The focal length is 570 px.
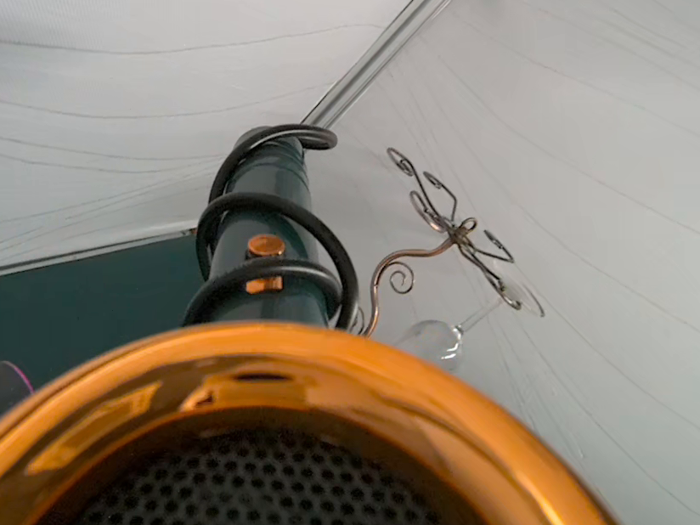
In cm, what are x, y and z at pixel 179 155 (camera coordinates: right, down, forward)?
(-21.5, -12.6, 68.0)

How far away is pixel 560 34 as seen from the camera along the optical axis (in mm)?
787

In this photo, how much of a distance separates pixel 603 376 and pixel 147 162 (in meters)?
0.647

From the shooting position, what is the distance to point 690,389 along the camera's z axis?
31.99 inches

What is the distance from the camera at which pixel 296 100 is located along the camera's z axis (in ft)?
2.678

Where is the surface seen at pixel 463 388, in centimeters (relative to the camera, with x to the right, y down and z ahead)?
(1.4, 1.4, 7.9)

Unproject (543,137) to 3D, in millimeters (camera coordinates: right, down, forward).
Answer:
(254, -165, 815)

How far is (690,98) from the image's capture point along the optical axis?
2.483ft

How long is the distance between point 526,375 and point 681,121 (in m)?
0.366

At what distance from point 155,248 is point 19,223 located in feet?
0.832

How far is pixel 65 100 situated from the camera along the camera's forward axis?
442 millimetres

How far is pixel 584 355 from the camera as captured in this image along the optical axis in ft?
2.773

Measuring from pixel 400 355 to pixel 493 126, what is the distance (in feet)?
2.621

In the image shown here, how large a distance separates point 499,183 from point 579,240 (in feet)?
0.397

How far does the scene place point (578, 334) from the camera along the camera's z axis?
842 mm

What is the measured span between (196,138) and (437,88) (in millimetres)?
370

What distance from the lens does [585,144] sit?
800mm

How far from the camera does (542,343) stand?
2.819 feet
